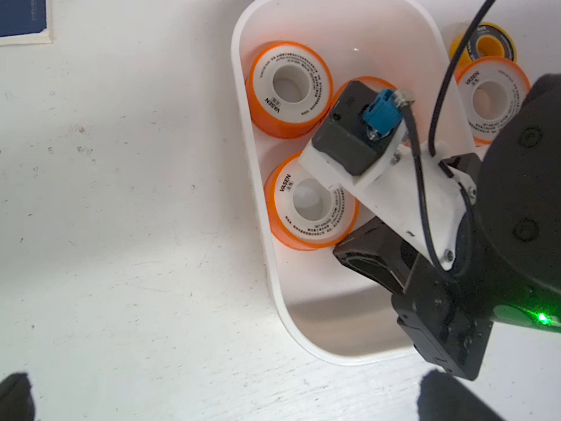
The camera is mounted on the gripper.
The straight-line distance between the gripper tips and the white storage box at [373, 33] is 12.4 inches.
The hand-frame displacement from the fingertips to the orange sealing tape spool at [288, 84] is 1.6 inches right, 0.2 inches up and 10.0 inches forward.
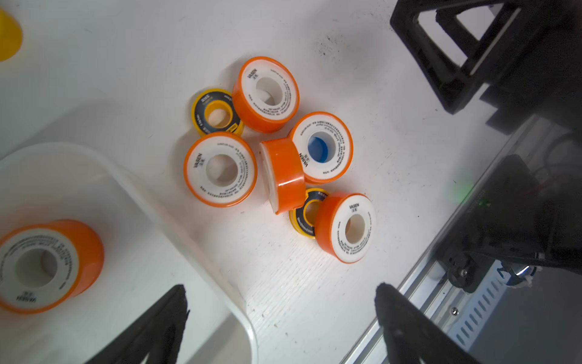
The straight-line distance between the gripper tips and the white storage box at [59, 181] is 10.1 inches.
